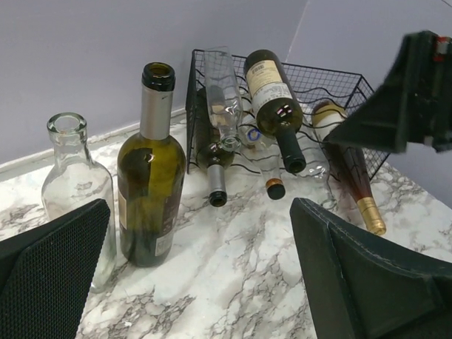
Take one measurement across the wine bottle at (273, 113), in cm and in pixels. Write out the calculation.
Real span ≈ 6.8 cm
Opposite edges: (256, 121), (296, 103)
Span in the image = √((296 - 256)² + (121 - 103)²) = 44 px
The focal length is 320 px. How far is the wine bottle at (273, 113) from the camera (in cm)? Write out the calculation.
Distance from the camera = focal length × real span / span in the image = 320 × 6.8 / 44 = 49.5 cm
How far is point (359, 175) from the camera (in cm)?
59.2
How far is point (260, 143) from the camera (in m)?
0.584
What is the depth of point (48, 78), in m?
0.489
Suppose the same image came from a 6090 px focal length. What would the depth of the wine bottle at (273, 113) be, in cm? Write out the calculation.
Distance from the camera = focal length × real span / span in the image = 6090 × 6.8 / 44 = 941.2 cm
